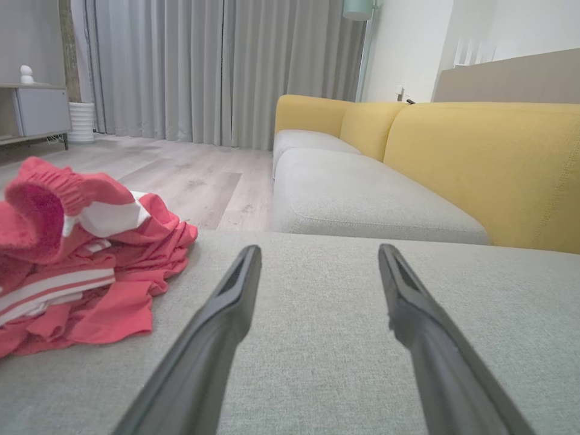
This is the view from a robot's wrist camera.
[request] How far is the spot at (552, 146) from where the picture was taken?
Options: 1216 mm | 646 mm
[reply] 646 mm
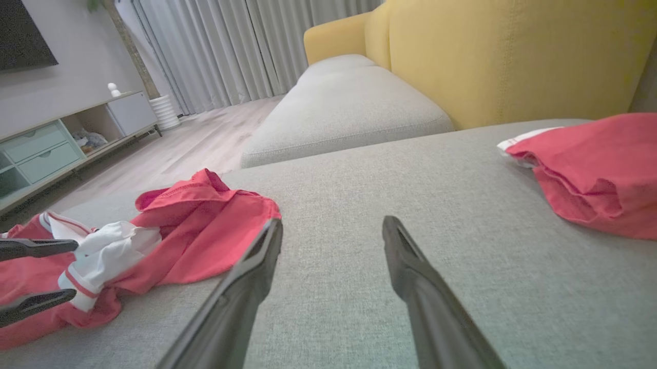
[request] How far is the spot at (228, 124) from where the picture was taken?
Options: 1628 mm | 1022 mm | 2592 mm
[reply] 2592 mm
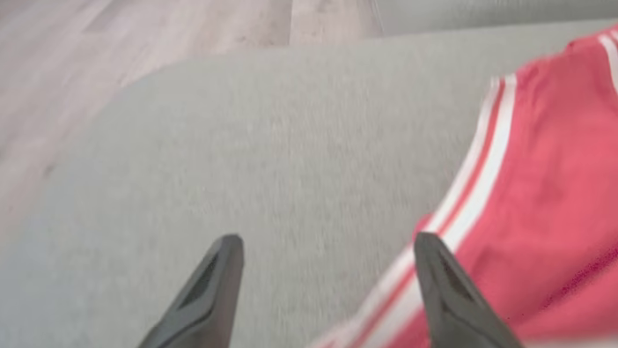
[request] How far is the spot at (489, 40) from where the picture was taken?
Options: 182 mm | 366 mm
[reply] 366 mm
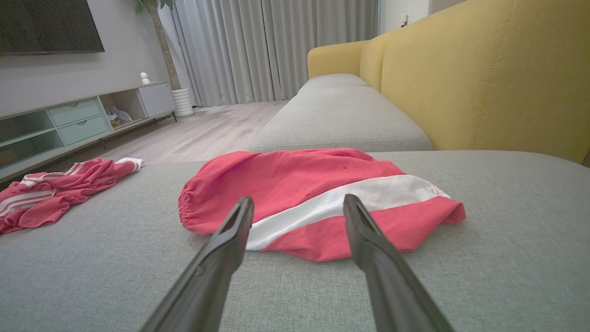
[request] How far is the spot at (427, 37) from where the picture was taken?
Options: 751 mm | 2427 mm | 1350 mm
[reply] 751 mm
